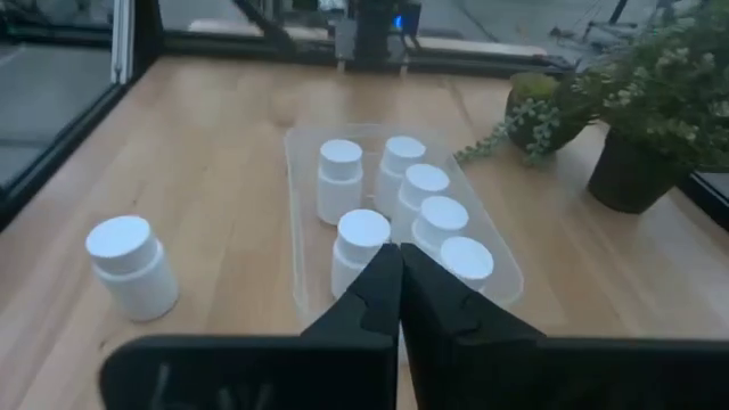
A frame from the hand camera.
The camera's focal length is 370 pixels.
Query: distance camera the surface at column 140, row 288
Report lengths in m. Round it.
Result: 0.24
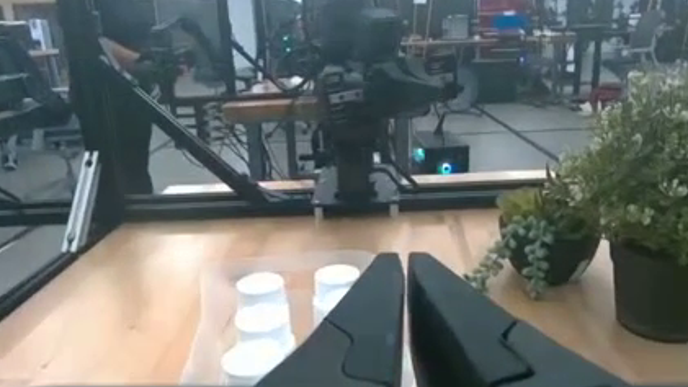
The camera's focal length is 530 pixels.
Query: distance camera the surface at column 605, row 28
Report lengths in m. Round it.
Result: 4.49
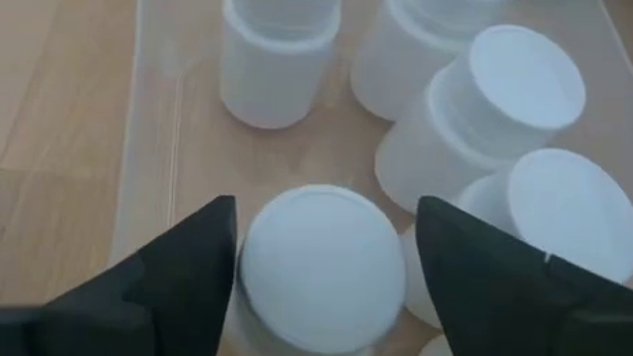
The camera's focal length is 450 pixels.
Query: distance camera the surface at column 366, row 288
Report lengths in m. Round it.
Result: 0.09
